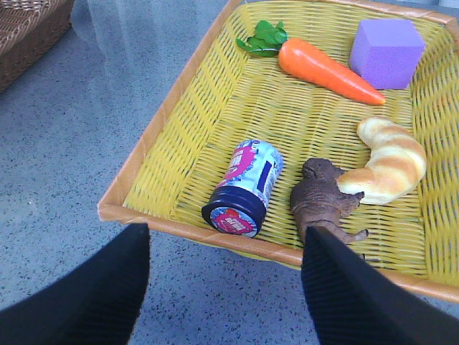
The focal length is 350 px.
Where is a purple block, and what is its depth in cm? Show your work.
Pixel: (386, 43)
Opposite edges: (353, 44), (418, 61)
Size in pixels = √((418 − 353)² + (61 − 44)²) = 67 px
Real size ≈ 7.7 cm
Depth = focal length × real size / size in pixels = 350 × 7.7 / 67 = 40.2 cm
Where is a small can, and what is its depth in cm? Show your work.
Pixel: (244, 188)
Opposite edges: (224, 176), (268, 201)
Size in pixels = √((268 − 224)² + (201 − 176)²) = 51 px
Real size ≈ 4.2 cm
Depth = focal length × real size / size in pixels = 350 × 4.2 / 51 = 28.8 cm
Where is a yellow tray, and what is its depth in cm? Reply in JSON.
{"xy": [144, 162], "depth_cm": 28.2}
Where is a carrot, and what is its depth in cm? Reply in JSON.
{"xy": [326, 68], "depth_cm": 42.4}
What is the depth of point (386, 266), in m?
0.29
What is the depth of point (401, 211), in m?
0.32
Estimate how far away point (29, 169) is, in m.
0.36
